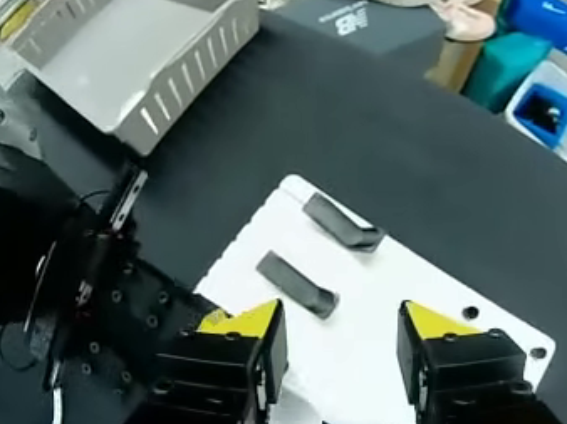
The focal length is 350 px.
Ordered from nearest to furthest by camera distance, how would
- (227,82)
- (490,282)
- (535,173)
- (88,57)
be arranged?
(490,282) → (535,173) → (227,82) → (88,57)

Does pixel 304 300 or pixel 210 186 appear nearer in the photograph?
pixel 304 300

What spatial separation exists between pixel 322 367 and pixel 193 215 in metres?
0.178

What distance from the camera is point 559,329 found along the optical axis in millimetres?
244

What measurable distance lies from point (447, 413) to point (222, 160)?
1.023 ft

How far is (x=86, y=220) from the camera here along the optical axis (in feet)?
0.482

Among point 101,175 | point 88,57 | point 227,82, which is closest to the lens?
point 101,175

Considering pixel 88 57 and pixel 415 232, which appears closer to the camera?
pixel 415 232

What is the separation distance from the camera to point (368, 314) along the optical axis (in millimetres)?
273

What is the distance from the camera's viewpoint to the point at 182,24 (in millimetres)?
429

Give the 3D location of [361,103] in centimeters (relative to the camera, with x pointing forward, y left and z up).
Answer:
(35.0, -8.0, 11.4)

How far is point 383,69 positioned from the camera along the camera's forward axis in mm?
363

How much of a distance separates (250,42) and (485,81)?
3.104 ft

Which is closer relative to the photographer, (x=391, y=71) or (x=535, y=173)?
(x=535, y=173)

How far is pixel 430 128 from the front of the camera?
331 millimetres

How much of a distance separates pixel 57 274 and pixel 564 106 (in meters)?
1.459

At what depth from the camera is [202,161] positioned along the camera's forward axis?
0.348m

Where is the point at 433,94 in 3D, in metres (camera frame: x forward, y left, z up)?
(0.344, -0.162, 0.127)

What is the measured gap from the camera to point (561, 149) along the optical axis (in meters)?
0.958

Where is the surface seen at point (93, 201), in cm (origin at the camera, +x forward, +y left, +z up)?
(34.7, 20.8, 0.5)

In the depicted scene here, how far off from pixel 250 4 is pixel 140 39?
0.615 feet

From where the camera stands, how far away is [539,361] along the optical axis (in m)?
0.233

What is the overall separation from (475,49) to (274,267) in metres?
1.037
